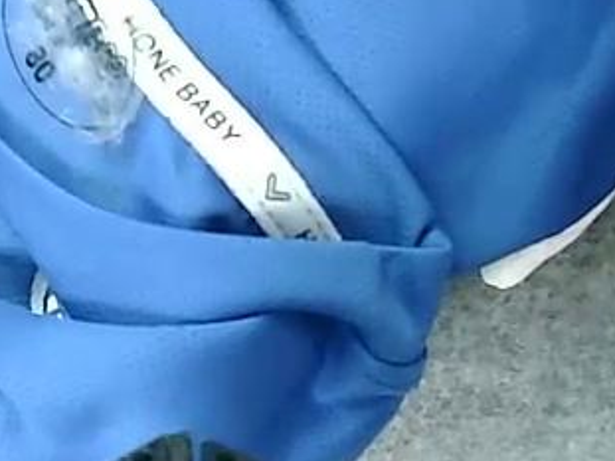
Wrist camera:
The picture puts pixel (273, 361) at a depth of fourteen centimetres.
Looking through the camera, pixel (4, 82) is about fifteen centimetres away.
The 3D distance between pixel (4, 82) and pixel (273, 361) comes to six centimetres.
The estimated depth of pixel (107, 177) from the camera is fourteen centimetres.
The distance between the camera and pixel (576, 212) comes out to sixteen centimetres.
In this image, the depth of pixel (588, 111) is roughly fifteen centimetres.
